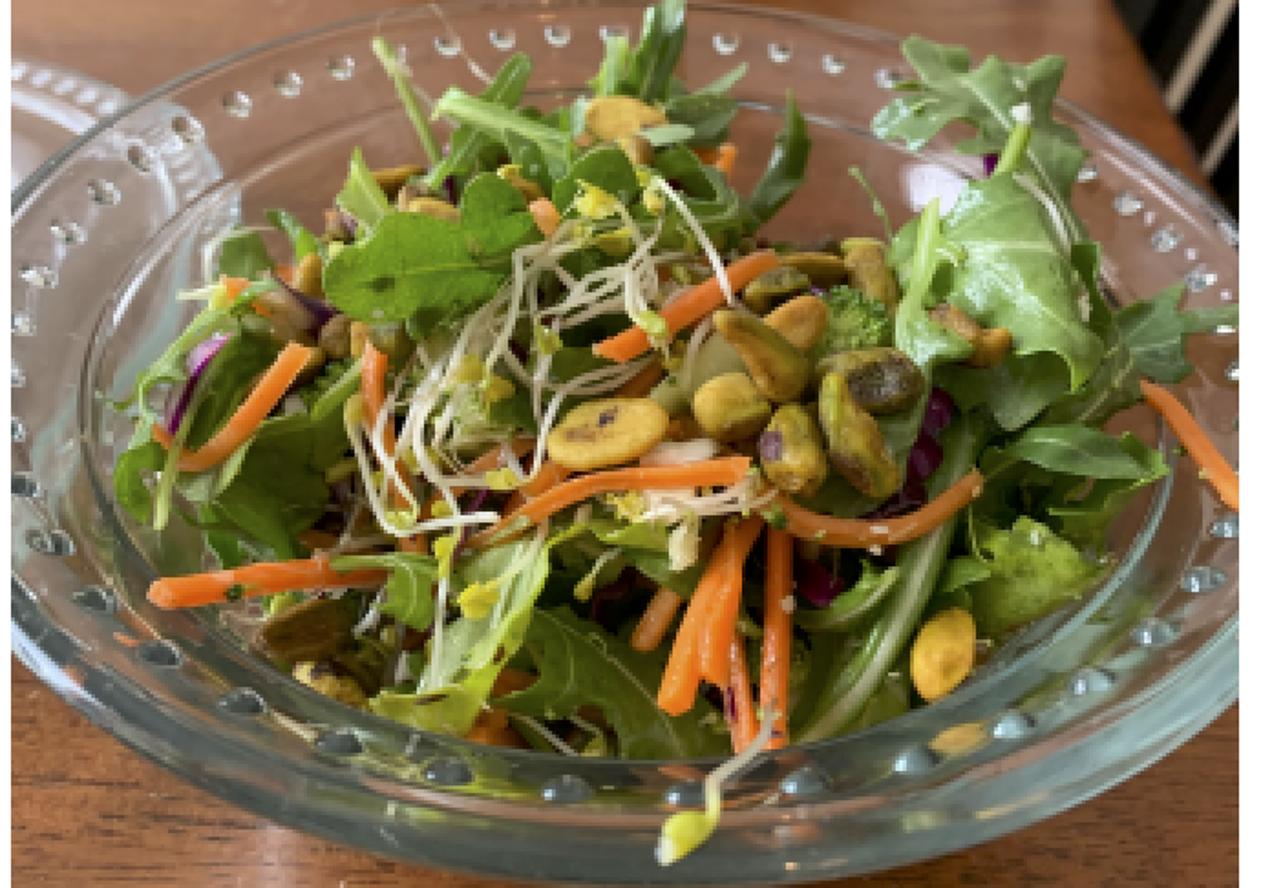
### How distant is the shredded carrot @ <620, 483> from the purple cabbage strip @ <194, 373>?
6.5 centimeters.

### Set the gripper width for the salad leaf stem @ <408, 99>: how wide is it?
0.3 centimeters.

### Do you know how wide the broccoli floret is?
1.2 centimeters.

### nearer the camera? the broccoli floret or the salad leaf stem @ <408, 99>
The broccoli floret.

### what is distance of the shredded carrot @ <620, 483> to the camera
20.2 centimeters.

